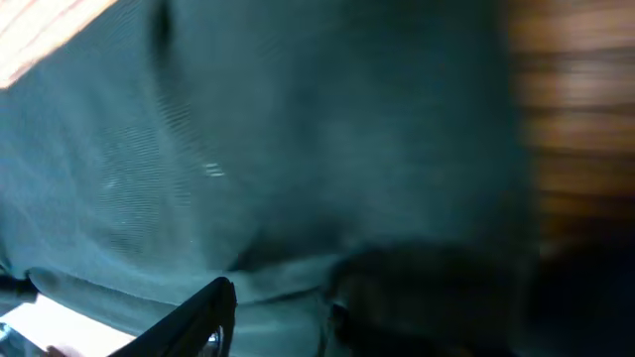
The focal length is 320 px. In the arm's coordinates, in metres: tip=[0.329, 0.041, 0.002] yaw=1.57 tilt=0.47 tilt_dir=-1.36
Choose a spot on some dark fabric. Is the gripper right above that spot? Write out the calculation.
Dark fabric: pixel (250, 139)
Spot straight below the gripper: (329, 269)
Error right in the picture ≈ -0.028 m
Error up in the picture ≈ 0.040 m
Picture right, in the arm's axes = (cos(yaw), sin(yaw)) = (cos(1.57), sin(1.57)) = (0.001, 1.000)
Picture up, in the arm's axes = (-sin(yaw), cos(yaw)) = (-1.000, 0.001)
Move = error right * picture right + error up * picture up = -0.028 * (0.001, 1.000) + 0.040 * (-1.000, 0.001) = (-0.040, -0.028) m
New position = tip + move = (0.329, 0.041) + (-0.040, -0.028) = (0.289, 0.013) m
Distance to move = sqrt((-0.040)^2 + (-0.028)^2) = 0.049 m
Lined up (within 0.02 m)? 0.049 >= 0.02, so no
